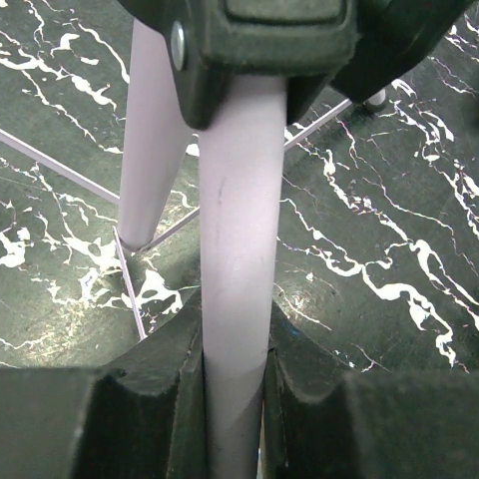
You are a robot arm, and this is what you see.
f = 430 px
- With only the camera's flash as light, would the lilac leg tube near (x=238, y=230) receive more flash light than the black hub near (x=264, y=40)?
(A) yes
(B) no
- B
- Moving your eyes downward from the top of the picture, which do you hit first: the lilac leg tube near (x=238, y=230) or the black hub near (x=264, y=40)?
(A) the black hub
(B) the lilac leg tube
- A
